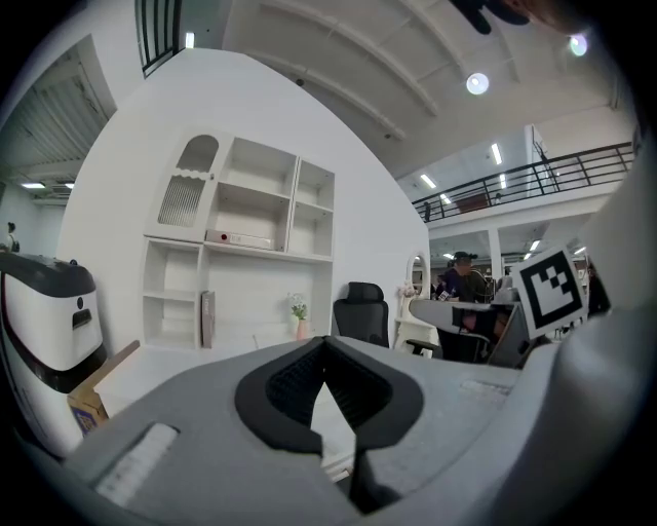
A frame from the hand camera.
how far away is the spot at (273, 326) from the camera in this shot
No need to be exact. Around 95cm.
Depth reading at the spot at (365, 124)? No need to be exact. Around 404cm.
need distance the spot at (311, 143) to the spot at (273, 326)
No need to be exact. Around 157cm.
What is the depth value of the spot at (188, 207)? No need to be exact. Around 56cm.
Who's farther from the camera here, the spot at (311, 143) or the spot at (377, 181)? The spot at (377, 181).
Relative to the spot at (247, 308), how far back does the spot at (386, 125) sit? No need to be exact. Around 314cm.
